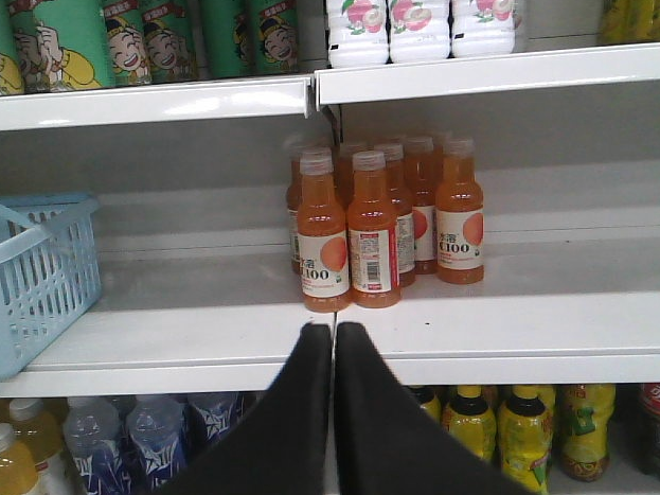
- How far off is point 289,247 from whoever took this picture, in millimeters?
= 903
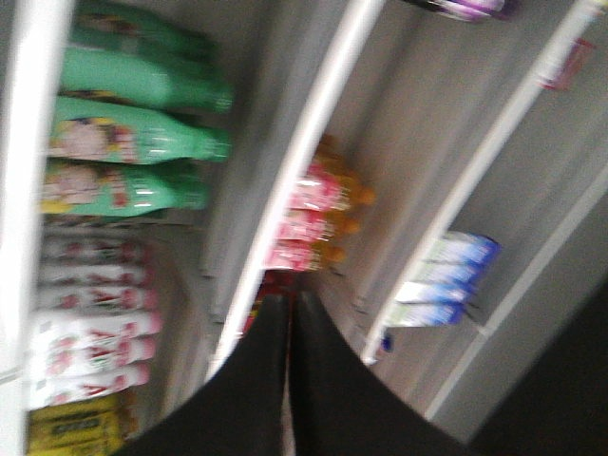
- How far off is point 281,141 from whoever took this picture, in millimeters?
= 560
